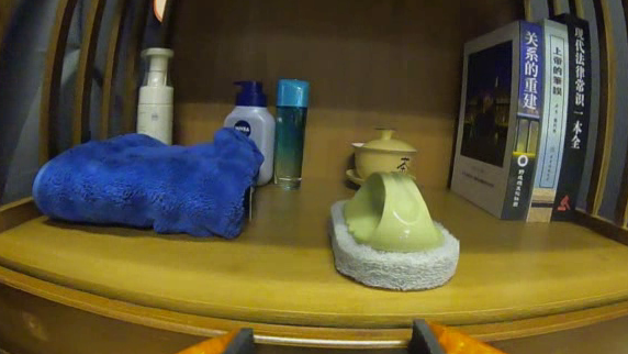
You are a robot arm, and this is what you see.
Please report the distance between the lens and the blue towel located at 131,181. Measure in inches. About 8 inches
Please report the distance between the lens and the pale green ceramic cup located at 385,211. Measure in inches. About 8 inches
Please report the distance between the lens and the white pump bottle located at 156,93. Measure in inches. About 15 inches
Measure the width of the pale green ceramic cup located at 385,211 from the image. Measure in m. About 0.04 metres
